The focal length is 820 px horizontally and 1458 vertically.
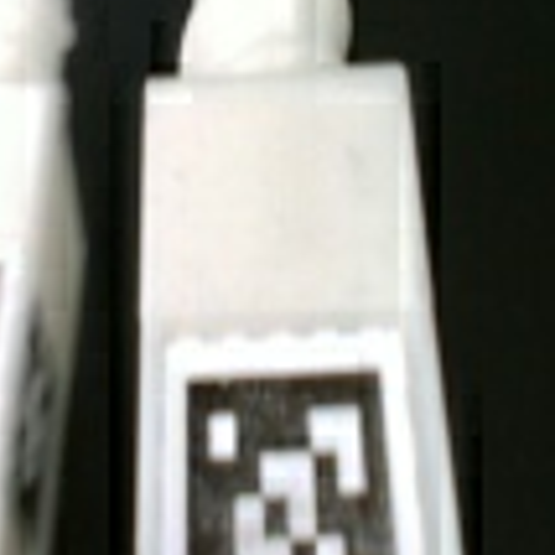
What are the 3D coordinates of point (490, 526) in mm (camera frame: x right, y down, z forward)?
(37, 24, 145)

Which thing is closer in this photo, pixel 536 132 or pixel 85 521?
pixel 85 521

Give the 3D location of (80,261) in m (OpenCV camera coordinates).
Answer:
(-0.037, -0.002, 0.153)

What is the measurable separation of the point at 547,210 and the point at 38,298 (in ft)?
0.33

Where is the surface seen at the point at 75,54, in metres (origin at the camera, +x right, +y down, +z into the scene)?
(-0.044, -0.027, 0.173)

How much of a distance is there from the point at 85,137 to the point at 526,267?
89 mm

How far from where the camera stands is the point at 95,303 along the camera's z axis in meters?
0.15

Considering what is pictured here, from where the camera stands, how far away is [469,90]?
17.5 centimetres

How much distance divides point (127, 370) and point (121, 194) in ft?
0.07

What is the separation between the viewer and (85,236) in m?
0.16

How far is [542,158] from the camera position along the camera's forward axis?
17.0 cm

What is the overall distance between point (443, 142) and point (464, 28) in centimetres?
1.9

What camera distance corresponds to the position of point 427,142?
0.557 ft

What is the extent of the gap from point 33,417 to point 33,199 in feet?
0.06

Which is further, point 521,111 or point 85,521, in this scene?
point 521,111

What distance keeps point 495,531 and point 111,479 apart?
67 mm

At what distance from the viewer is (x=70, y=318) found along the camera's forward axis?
0.480 feet

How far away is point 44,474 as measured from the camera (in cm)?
13.3

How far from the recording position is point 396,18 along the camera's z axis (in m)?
0.18

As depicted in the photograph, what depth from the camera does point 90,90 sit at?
0.17m
